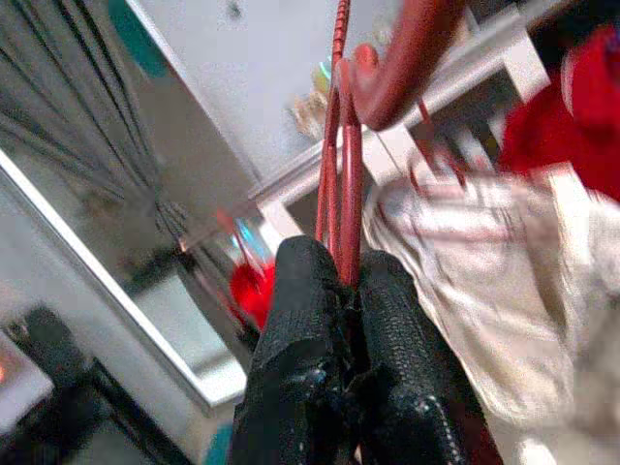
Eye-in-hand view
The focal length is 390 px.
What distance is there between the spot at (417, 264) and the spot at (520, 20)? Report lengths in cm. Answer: The straight-line distance between the spot at (417, 264) and the spot at (520, 20) is 58.2 centimeters.
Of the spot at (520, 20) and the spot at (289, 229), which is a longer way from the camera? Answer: In terms of distance to the camera, between the spot at (520, 20) and the spot at (289, 229) the larger belongs to the spot at (289, 229).
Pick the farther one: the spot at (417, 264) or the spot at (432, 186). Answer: Checking the spot at (417, 264) against the spot at (432, 186), the farther from the camera turns out to be the spot at (417, 264).
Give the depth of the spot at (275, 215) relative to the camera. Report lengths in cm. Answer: The distance between the camera and the spot at (275, 215) comes out to 99.3 centimeters.
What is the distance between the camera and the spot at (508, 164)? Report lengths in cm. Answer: Seen from the camera, the spot at (508, 164) lies at a depth of 51.1 centimeters.
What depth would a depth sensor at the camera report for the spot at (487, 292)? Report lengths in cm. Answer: The picture puts the spot at (487, 292) at a depth of 47.7 centimeters.
